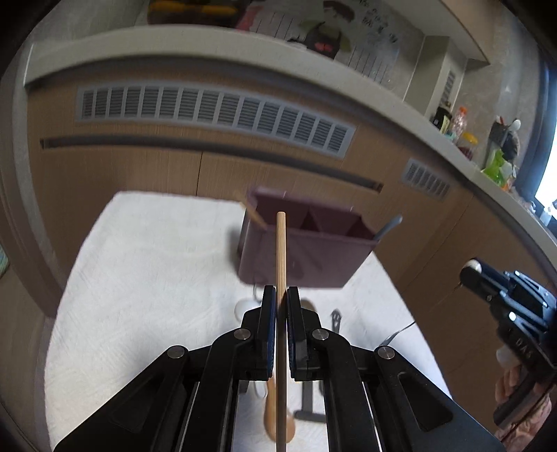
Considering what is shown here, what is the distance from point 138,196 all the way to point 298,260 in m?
0.34

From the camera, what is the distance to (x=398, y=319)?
31.5cm

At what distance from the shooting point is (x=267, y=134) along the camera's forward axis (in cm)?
37.3

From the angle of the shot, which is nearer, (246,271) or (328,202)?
(246,271)

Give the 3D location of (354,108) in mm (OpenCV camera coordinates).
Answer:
(153, -259, 364)

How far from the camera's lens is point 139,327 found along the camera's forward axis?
18.8cm

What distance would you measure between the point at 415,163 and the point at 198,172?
1.787 ft

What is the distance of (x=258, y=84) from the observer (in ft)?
1.01

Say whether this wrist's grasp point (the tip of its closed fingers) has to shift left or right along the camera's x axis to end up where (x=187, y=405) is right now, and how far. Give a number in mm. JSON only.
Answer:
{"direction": "left", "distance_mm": 32}

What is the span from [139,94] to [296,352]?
43.4 centimetres

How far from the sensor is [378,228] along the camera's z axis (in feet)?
2.00

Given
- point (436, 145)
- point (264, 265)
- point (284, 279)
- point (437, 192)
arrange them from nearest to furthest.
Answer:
point (284, 279), point (264, 265), point (436, 145), point (437, 192)

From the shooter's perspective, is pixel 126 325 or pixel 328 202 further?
pixel 328 202

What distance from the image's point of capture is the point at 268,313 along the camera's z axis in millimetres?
96

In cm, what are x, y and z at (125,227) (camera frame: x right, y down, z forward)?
(-25.2, -1.2, 28.5)

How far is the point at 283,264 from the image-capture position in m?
0.14

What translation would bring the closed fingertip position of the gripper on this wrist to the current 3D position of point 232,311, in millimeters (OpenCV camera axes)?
(-58, 60, 120)

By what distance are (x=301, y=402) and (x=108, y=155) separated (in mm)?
523

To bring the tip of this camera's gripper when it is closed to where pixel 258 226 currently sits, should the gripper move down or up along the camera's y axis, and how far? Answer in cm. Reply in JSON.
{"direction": "up", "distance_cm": 4.4}

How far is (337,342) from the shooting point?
7.6cm

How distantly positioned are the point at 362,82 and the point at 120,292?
1.701 ft

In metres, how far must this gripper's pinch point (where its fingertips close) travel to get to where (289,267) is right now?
0.15

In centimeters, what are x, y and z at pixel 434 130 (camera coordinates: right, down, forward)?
(39.5, -26.7, 38.8)

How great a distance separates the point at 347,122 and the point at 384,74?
2.611 feet

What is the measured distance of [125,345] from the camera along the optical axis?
164 mm

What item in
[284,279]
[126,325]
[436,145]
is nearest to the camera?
[284,279]

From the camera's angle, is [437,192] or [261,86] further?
[437,192]
